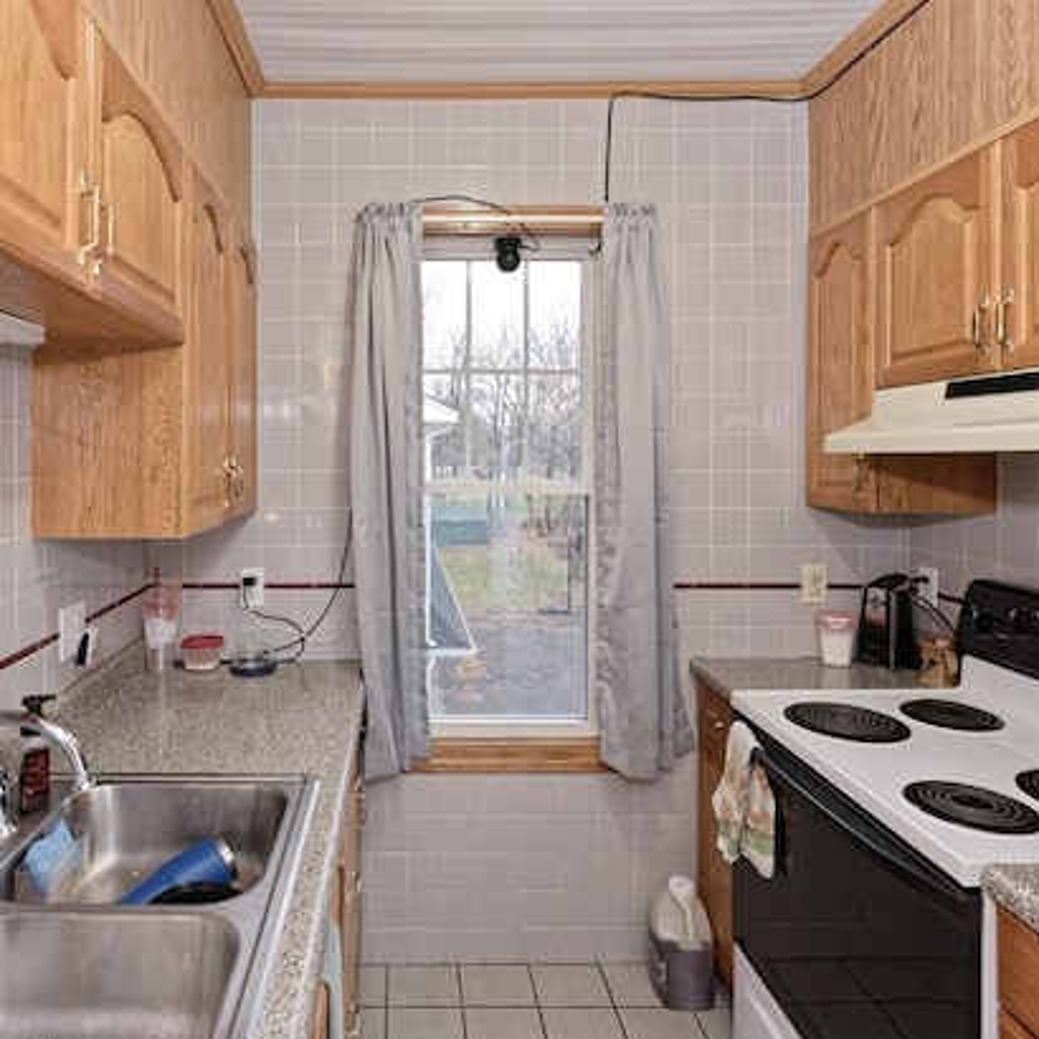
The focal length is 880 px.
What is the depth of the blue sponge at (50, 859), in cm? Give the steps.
Edges: (74, 837), (29, 882)
Real size ~ 9.8 cm
Apparent size = sqrt((74 - 29)**2 + (882 - 837)**2) = 64 px
Depth = focal length * real size / apparent size = 880 * 9.8 / 64 = 134.8 cm
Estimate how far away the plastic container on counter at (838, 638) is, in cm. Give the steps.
Edges: (836, 610), (836, 666)
Real size ~ 15.9 cm
Apparent size = 666 - 610 = 56 px
Depth = focal length * real size / apparent size = 880 * 15.9 / 56 = 249.9 cm
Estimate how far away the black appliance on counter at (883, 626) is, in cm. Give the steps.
Edges: (889, 573), (889, 669)
Real size ~ 26.7 cm
Apparent size = 669 - 573 = 96 px
Depth = focal length * real size / apparent size = 880 * 26.7 / 96 = 244.8 cm
